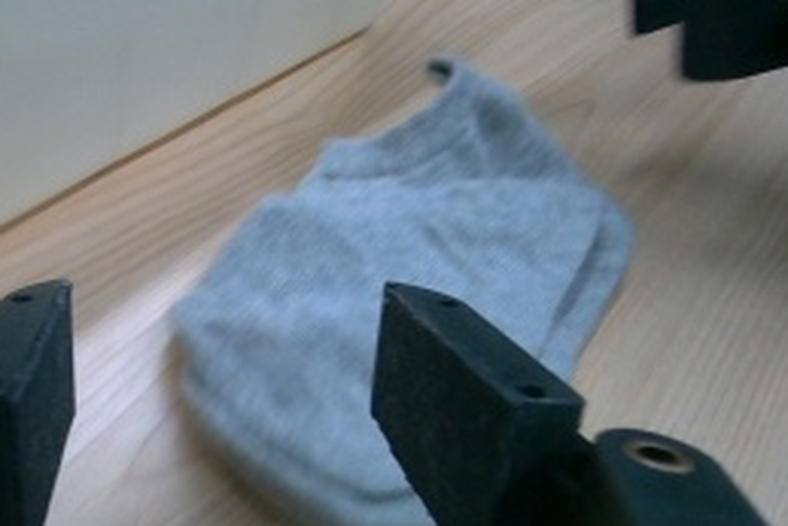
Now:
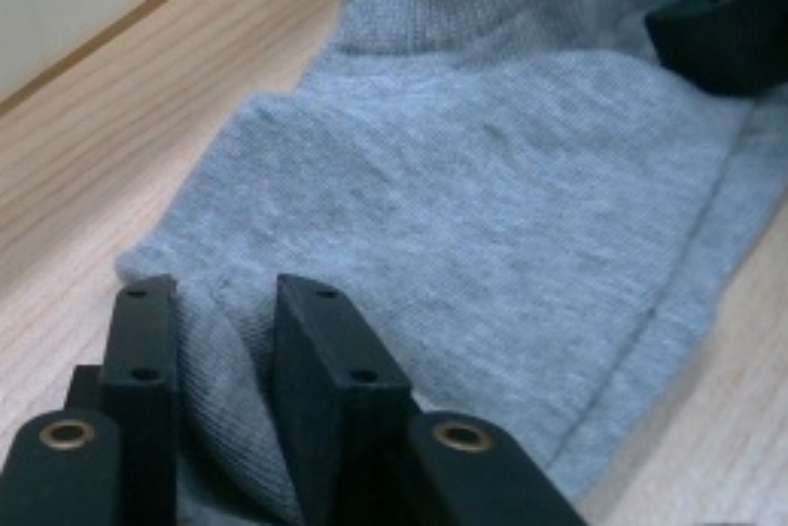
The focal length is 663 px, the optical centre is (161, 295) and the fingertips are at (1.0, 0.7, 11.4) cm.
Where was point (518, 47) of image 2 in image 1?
[442, 175]
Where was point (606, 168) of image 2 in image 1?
[508, 258]
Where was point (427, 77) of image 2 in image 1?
[384, 191]
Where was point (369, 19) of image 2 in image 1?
[341, 157]
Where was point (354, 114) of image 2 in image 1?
[337, 213]
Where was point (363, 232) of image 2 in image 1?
[348, 294]
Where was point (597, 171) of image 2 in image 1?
[502, 260]
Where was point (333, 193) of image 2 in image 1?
[326, 266]
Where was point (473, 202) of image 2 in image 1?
[421, 278]
